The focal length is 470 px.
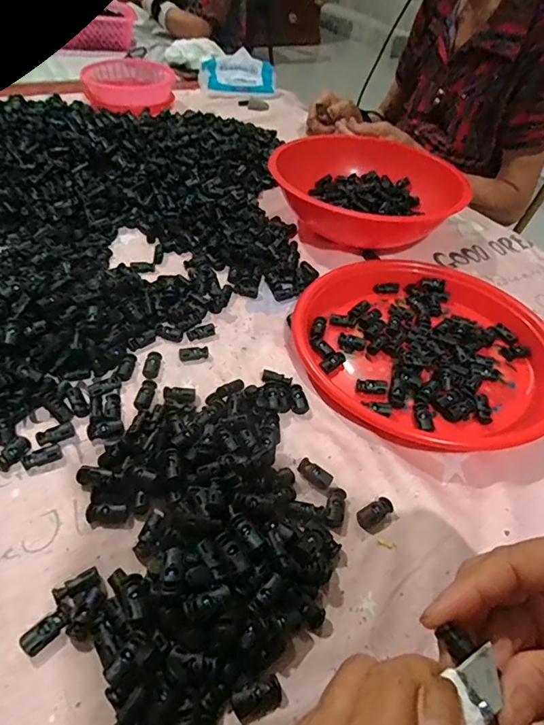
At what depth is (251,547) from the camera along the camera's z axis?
291 mm

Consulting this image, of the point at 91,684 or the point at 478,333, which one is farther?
the point at 478,333

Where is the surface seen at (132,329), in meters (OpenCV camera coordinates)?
(-0.133, -0.031, 0.445)

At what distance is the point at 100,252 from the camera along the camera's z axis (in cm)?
53.3

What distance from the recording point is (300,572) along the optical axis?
11.54 inches

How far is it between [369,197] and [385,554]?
47.4cm

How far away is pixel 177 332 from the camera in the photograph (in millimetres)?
456

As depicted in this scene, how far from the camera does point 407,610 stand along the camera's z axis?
0.976ft

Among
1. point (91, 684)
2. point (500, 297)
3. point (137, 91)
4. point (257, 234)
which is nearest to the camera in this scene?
point (91, 684)

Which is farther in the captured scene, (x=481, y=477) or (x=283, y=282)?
(x=283, y=282)

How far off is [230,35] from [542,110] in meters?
0.96

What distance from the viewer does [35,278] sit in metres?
0.42

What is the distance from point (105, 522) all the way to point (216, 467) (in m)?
0.08

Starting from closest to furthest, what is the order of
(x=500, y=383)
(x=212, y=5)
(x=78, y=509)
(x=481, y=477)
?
1. (x=78, y=509)
2. (x=481, y=477)
3. (x=500, y=383)
4. (x=212, y=5)

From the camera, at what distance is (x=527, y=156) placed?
0.79 metres

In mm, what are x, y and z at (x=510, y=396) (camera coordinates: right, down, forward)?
(220, 31, 431)

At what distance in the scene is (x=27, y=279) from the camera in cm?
42.6

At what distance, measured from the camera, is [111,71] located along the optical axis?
95.4 centimetres

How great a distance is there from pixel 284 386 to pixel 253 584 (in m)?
0.17

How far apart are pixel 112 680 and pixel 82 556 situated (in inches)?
3.22

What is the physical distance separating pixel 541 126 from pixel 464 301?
442 mm

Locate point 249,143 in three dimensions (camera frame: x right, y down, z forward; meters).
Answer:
(-0.034, -0.339, 0.724)

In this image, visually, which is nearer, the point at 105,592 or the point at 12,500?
the point at 105,592
